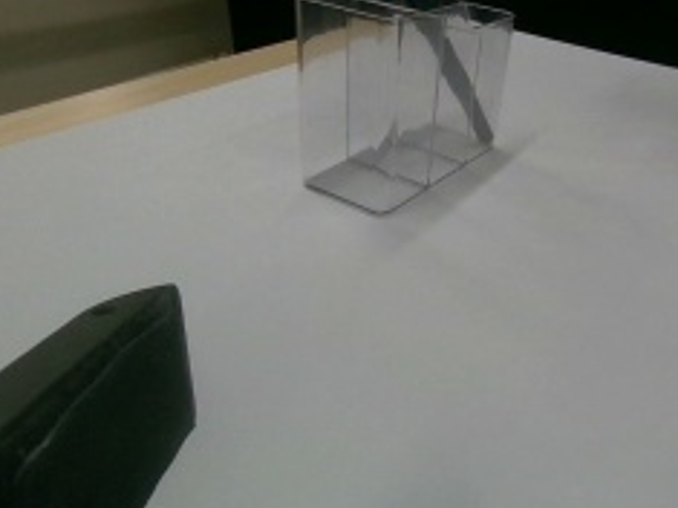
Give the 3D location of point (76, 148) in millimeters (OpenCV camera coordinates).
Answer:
(-151, -61, 391)

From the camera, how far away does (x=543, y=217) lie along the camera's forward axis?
1.087 ft

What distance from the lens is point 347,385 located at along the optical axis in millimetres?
229

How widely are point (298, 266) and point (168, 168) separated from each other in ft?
0.406

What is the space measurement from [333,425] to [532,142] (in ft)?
0.915

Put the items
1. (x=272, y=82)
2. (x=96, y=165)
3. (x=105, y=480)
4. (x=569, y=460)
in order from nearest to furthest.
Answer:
(x=105, y=480) → (x=569, y=460) → (x=96, y=165) → (x=272, y=82)

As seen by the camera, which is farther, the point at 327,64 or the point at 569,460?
the point at 327,64

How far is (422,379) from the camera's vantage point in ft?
0.759

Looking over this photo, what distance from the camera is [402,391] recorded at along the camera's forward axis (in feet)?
0.744

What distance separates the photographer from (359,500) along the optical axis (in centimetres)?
18.8

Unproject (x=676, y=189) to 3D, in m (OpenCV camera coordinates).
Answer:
(0.209, -0.041, 0.363)

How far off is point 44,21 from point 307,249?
142.7 cm

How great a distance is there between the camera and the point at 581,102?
484 mm

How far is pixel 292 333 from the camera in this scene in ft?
0.834

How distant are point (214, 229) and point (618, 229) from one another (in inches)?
8.30

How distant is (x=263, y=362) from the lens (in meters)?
0.241
